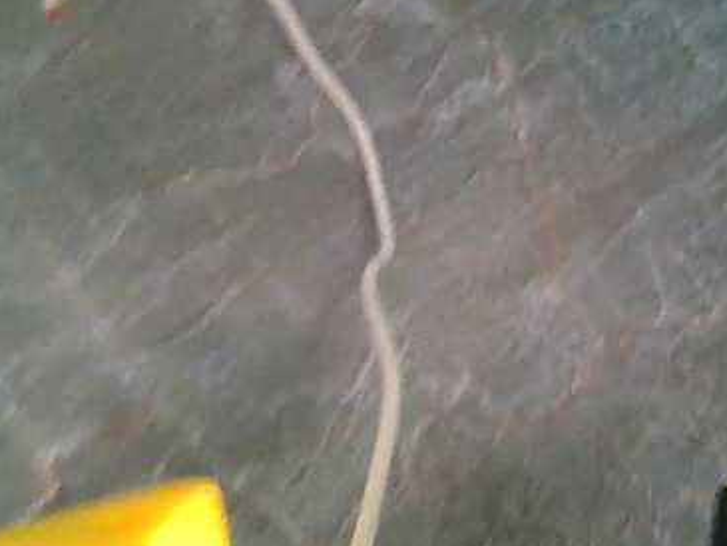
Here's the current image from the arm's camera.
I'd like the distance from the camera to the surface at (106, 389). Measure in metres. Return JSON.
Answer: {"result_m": 0.110}
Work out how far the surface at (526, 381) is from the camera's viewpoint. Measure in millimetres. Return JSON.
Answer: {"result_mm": 121}
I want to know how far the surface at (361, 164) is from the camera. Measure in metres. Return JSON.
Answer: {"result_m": 0.121}
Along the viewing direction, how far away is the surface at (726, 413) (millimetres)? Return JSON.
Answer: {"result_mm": 126}
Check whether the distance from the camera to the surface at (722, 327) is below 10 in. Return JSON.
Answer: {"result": true}
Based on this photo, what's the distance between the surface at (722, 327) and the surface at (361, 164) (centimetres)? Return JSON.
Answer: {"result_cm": 6.7}
